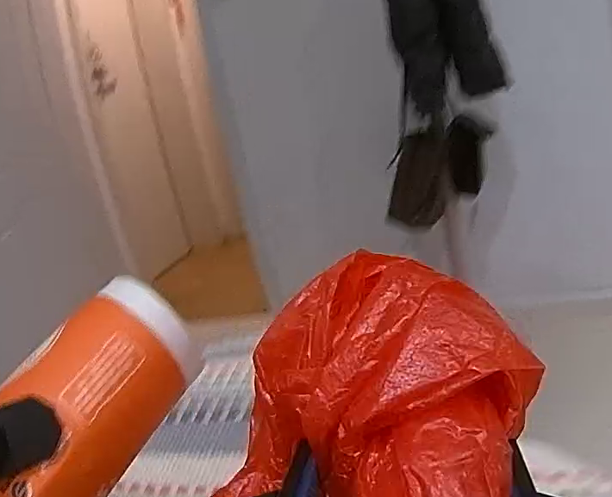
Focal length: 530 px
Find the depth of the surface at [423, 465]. about 85 millimetres
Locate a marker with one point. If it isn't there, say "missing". missing
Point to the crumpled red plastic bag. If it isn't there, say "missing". [405, 468]
